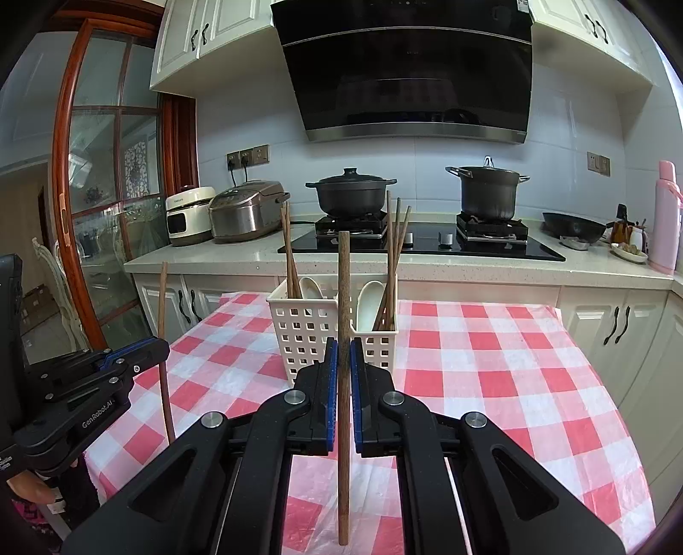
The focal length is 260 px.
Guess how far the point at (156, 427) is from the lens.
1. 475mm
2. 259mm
2

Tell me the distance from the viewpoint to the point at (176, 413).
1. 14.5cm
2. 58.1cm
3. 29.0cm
3

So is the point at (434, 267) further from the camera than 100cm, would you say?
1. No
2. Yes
1

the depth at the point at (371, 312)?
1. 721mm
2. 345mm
2

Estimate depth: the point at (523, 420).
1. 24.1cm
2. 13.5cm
1

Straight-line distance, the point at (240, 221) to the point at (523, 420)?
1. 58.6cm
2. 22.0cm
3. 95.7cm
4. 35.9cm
3

